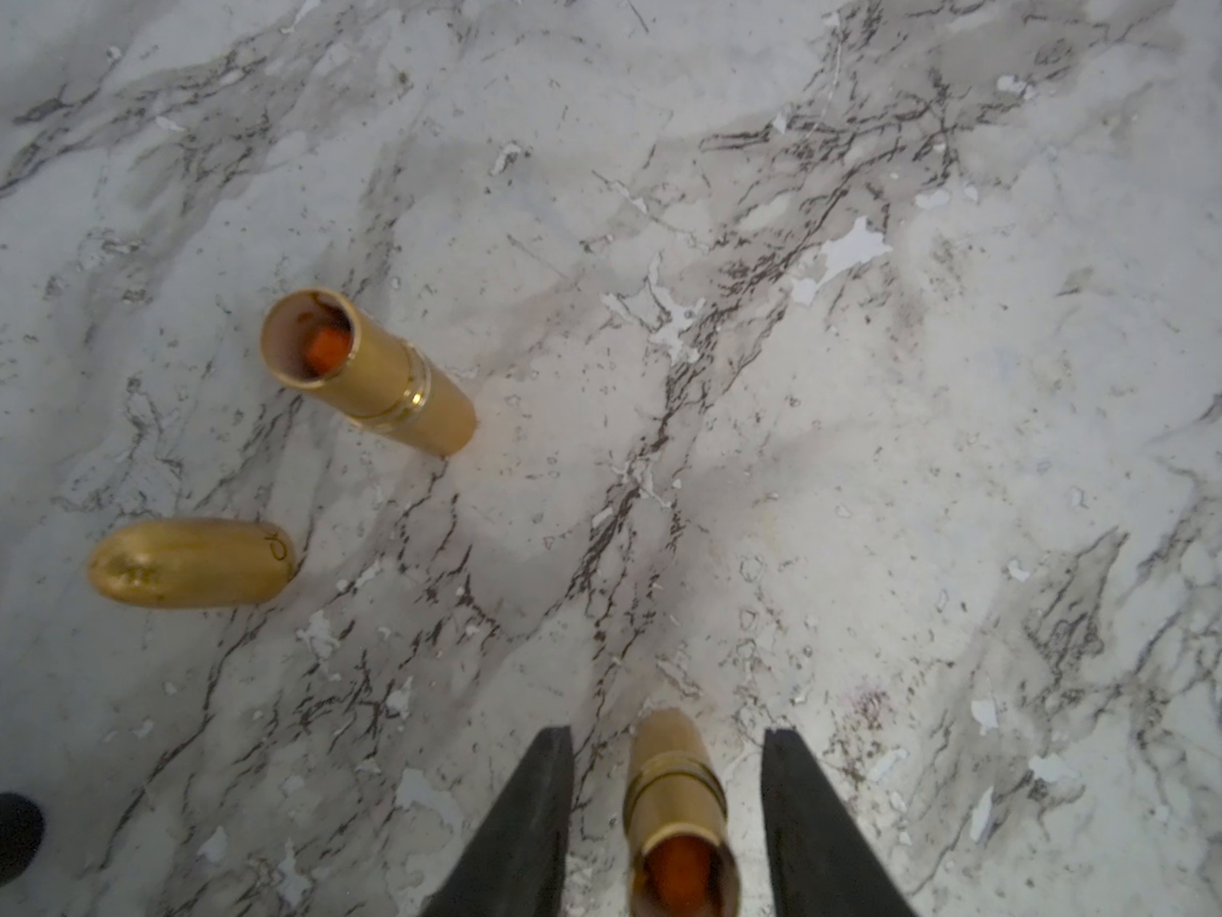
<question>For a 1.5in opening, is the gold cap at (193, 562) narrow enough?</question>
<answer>yes</answer>
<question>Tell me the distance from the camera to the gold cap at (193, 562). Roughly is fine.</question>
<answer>4in</answer>
